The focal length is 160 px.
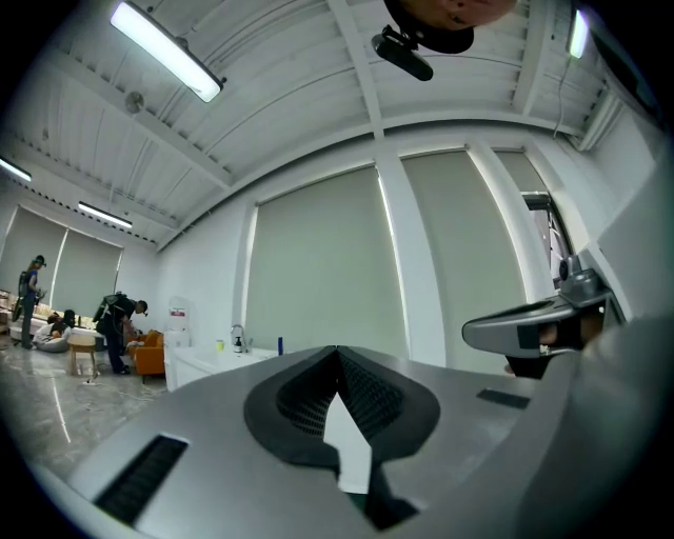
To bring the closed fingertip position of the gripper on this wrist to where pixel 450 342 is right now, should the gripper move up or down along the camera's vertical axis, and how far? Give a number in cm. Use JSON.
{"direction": "down", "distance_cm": 47.2}

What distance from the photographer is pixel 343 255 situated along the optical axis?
136.4 centimetres

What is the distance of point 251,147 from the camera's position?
1.469 metres

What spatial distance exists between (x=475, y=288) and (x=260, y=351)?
1.823 m

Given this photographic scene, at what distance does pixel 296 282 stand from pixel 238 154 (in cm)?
173.9

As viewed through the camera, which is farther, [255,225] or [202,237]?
[202,237]

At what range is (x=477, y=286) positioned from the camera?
944 millimetres

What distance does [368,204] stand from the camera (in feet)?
4.620

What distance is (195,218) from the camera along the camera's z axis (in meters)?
2.230

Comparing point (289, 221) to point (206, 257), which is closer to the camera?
point (289, 221)

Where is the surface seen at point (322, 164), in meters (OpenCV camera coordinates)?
(-0.131, -1.127, 1.527)

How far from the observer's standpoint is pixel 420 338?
0.891 metres

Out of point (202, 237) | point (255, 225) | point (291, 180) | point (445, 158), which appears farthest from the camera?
point (202, 237)

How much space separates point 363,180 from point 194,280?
2.679 metres

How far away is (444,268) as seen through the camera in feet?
3.487

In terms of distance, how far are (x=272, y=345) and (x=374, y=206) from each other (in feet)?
5.342

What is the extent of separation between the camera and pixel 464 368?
0.841 meters

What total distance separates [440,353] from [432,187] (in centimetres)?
135.8

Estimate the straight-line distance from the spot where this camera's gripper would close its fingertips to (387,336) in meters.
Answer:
1.132

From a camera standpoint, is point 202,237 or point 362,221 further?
point 202,237

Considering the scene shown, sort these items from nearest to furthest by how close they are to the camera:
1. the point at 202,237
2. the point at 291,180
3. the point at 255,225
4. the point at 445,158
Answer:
1. the point at 445,158
2. the point at 291,180
3. the point at 255,225
4. the point at 202,237

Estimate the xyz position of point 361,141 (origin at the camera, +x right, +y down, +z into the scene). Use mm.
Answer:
(287, -1371, 1421)

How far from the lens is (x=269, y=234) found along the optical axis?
5.784ft

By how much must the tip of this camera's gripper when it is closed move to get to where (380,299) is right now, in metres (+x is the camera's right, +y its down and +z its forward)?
(0.339, 0.176, 1.058)

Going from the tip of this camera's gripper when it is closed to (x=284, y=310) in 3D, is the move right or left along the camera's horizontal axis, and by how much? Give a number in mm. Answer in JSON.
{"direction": "left", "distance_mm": 479}

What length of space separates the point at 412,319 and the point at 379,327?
10.51 inches

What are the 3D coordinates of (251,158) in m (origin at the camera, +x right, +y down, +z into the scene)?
(-1.042, -1.384, 1.608)
